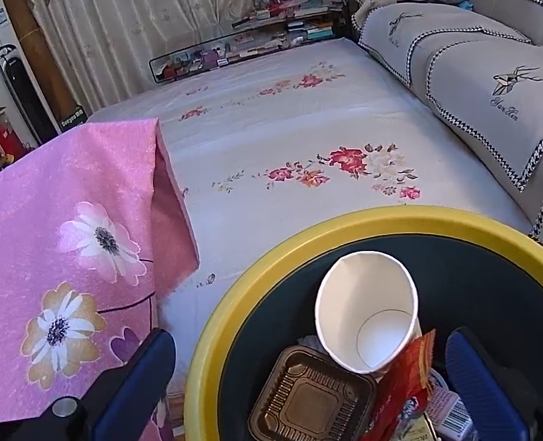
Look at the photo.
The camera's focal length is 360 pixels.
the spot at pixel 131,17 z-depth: 2.2 metres
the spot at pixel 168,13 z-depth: 2.3 metres
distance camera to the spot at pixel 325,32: 2.0 metres
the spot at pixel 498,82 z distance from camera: 0.7 metres
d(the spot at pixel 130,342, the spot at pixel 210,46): 2.4 metres
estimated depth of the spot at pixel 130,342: 0.2 metres
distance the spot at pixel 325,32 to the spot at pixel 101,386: 2.3 metres
